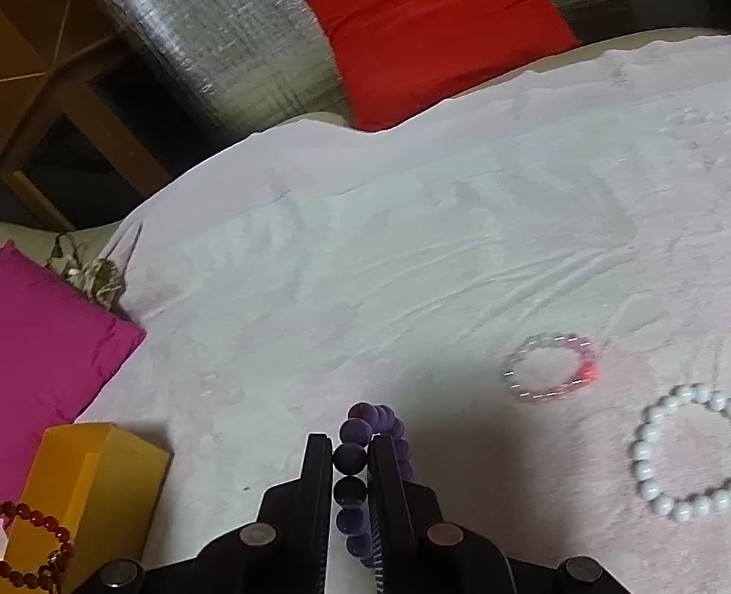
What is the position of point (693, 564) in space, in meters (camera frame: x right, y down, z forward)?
(0.139, 0.106, 0.125)

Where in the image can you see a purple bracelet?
(355, 498)

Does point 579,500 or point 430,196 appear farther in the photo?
point 430,196

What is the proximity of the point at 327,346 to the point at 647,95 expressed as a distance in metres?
0.385

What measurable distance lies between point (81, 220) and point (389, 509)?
3.956 feet

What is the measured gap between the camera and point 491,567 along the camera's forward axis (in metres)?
0.065

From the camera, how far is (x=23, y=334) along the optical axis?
53.6 centimetres

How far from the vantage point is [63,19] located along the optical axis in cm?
73.9

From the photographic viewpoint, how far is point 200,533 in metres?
0.280

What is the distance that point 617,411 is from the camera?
191 millimetres

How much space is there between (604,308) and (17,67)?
44.82 inches

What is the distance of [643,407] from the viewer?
0.608ft

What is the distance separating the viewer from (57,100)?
2.453 feet

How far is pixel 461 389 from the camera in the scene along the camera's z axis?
250 millimetres

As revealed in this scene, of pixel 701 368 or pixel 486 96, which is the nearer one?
pixel 701 368

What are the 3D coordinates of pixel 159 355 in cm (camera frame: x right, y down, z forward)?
(-24.6, 6.7, 49.9)

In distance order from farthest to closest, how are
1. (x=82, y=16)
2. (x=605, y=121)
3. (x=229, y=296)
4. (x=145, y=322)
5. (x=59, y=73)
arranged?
(x=82, y=16) > (x=59, y=73) > (x=145, y=322) > (x=229, y=296) > (x=605, y=121)

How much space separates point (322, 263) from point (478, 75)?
0.433 m
